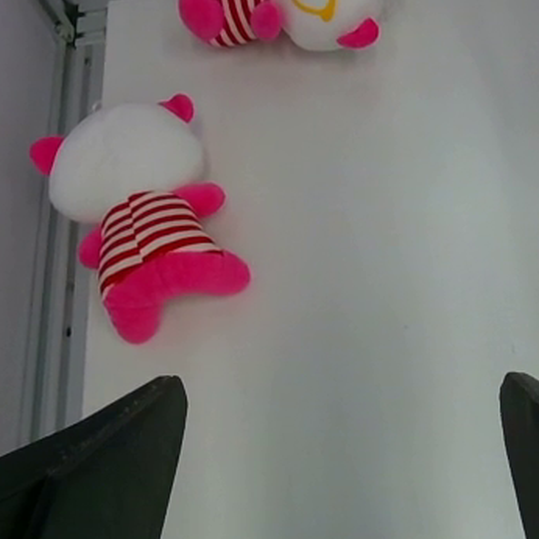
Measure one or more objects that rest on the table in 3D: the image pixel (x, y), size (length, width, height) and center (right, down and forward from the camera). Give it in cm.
- pink panda plush toy: [133, 173]; [17.8, 13.3, 7.9]; [-10.0, -4.6, 52.1] cm

